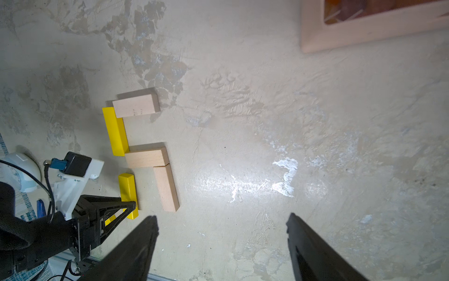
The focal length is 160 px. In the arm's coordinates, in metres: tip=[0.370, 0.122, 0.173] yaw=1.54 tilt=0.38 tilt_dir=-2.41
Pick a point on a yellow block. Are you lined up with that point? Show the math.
Yellow block: pixel (114, 123)
Spot straight below the gripper: (250, 154)
Gap right in the picture ≈ -0.253 m
Gap up in the picture ≈ 0.037 m
Picture right, in the arm's axes = (cos(yaw), sin(yaw)) = (cos(1.54), sin(1.54)) = (0.031, 1.000)
Picture up, in the arm's axes = (-sin(yaw), cos(yaw)) = (-1.000, 0.031)
Move = gap right * picture right + gap up * picture up = -0.253 * (0.031, 1.000) + 0.037 * (-1.000, 0.031) = (-0.045, -0.252) m
Target = tip + move = (0.370, 0.122) + (-0.045, -0.252) = (0.325, -0.130) m
Length of the move = sqrt((-0.045)^2 + (-0.252)^2) = 0.256 m
Lined up (within 0.02 m)? 0.256 >= 0.02, so no
